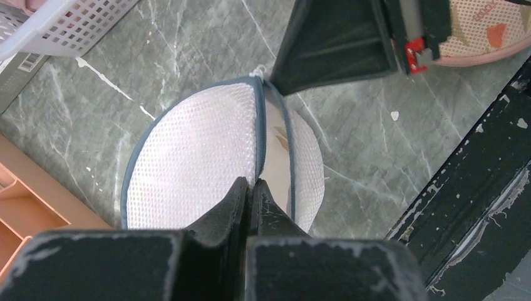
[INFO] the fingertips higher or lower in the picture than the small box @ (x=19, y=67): lower
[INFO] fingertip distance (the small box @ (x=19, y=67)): 36 cm
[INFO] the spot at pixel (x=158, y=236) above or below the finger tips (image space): below
